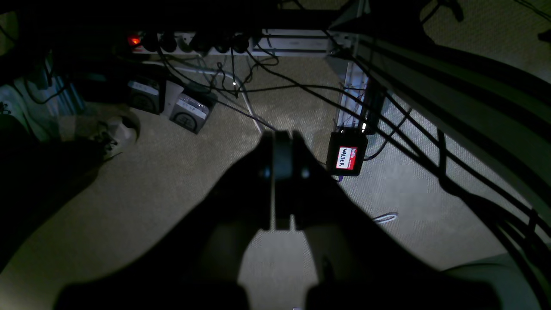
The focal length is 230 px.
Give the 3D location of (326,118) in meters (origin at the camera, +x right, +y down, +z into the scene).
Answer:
(0.147, -0.124, 0.743)

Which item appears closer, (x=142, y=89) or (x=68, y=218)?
(x=142, y=89)

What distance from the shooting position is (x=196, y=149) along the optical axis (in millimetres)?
819

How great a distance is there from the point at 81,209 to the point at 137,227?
0.792ft

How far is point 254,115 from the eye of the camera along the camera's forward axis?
0.758m

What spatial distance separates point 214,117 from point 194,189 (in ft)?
1.054

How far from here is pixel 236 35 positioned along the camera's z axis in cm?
50.7

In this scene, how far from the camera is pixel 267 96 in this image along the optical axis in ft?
2.376

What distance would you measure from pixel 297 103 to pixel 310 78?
0.269ft

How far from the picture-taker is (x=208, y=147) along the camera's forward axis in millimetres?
812

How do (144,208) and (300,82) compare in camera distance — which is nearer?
(300,82)

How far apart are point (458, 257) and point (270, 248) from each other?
2.885ft

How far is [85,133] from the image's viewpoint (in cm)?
76.6

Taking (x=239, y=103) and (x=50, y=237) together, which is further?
(x=50, y=237)

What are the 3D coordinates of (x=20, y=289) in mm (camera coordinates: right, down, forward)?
(-1566, 796, 1366)

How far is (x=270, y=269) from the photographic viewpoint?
45.57 inches

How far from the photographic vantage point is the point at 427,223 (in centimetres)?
98.3
